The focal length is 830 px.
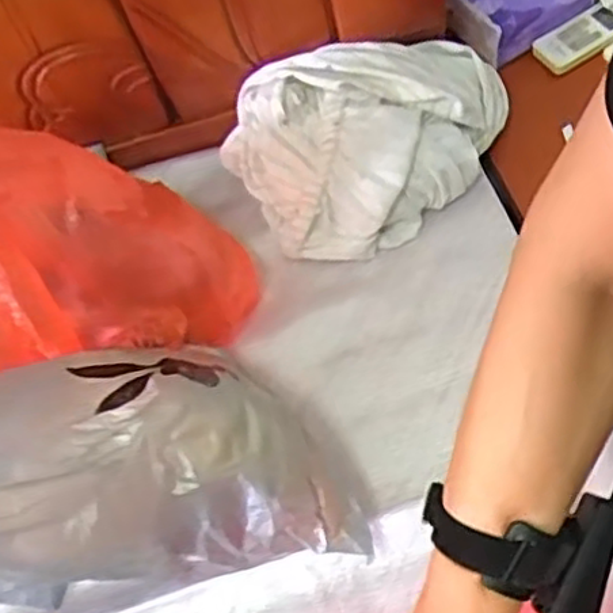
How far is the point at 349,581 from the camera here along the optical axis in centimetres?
71.5

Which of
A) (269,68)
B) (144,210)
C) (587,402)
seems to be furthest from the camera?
(269,68)

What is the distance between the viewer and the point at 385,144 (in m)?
0.85

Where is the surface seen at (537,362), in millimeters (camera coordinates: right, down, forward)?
(100, 24, 350)

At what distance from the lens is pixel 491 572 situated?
0.38 meters

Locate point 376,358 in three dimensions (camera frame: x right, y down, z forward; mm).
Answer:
(71, 52, 829)

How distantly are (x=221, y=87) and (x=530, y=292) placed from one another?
657 mm

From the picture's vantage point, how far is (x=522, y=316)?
353 millimetres

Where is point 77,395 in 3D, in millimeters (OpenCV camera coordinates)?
(-164, 66, 649)

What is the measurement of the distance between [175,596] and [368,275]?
0.36m

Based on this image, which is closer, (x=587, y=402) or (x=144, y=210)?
(x=587, y=402)

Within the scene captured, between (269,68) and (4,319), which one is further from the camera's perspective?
(269,68)

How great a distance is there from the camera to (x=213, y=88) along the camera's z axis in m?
0.93

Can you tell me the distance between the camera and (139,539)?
629 mm

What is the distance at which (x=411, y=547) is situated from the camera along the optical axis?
72.5cm

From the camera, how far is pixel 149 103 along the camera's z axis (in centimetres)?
92.9

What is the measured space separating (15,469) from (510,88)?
67.3 centimetres

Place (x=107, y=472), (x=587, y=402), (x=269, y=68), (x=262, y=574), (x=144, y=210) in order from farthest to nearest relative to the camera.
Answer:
(x=269, y=68)
(x=144, y=210)
(x=262, y=574)
(x=107, y=472)
(x=587, y=402)

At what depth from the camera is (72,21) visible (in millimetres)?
832

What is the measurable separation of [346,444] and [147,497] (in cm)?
23.3

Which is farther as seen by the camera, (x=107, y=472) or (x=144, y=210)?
(x=144, y=210)

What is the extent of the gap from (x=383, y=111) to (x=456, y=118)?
0.260ft

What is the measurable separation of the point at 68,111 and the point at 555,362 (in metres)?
0.70
